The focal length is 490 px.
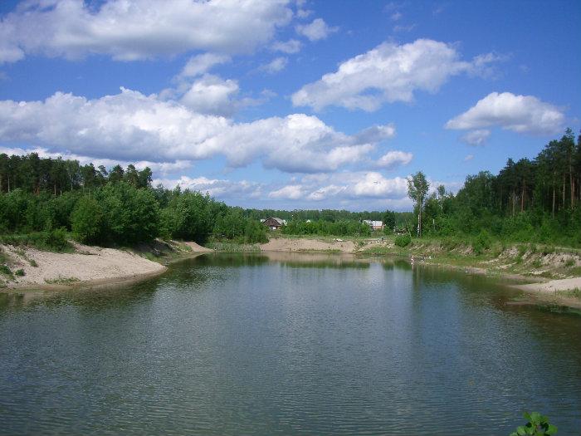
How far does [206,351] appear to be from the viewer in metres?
21.4

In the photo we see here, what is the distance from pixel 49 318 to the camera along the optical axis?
26516mm

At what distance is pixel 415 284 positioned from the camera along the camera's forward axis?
4834 cm

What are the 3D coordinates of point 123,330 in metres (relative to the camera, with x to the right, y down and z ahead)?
(-8.45, 5.70, 24.80)

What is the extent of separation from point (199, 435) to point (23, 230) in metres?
43.3

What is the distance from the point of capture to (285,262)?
7944 centimetres

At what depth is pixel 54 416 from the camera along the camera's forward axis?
46.4 ft

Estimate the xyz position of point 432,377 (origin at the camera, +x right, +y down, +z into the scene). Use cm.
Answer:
(535, 599, 1847)

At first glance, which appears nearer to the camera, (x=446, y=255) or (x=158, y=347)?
(x=158, y=347)

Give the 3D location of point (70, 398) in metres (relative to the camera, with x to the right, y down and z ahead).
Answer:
(-6.98, 5.72, 15.60)

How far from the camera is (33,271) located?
1490 inches

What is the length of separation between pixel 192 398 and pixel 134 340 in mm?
8056

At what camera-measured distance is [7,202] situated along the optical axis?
47625 millimetres

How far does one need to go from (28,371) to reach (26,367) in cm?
55

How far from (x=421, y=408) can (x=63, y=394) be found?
11.4 m

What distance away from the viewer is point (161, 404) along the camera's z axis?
15.4 m

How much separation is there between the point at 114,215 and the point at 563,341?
49.6 metres

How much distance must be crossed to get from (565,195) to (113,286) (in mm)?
63335

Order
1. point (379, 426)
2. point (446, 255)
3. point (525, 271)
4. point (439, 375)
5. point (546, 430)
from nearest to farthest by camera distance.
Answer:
1. point (546, 430)
2. point (379, 426)
3. point (439, 375)
4. point (525, 271)
5. point (446, 255)

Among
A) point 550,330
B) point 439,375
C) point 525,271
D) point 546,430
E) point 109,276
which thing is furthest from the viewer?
point 525,271

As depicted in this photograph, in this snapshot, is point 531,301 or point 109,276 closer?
point 531,301

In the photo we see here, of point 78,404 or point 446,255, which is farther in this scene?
point 446,255

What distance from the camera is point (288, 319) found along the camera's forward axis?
94.5ft
